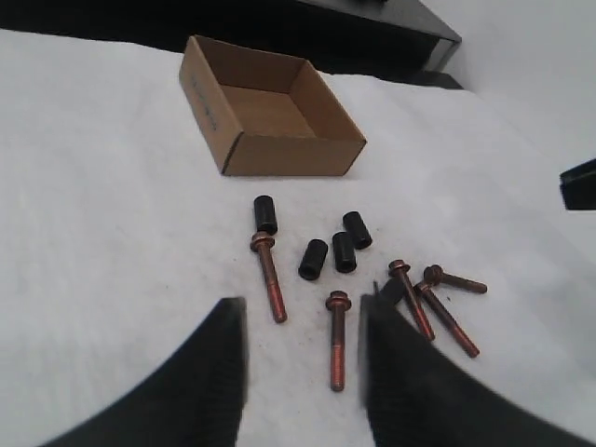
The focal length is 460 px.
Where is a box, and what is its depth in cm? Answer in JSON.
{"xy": [271, 115], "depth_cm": 51.6}
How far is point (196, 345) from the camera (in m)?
0.091
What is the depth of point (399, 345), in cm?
9.0
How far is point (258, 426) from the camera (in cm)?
27.3
